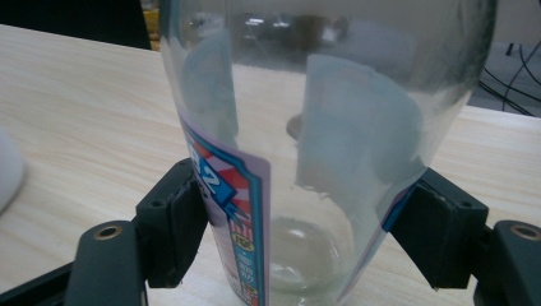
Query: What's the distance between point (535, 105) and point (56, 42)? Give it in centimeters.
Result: About 184.1 cm, straight-line.
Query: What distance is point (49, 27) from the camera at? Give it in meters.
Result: Approximately 0.962 m.
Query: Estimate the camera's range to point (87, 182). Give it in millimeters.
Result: Close to 190 mm.
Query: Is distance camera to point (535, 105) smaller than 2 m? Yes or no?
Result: Yes.
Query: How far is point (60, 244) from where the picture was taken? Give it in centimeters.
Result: Estimated at 15.8 cm.
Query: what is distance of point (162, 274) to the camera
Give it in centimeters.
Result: Maybe 7.2 cm.
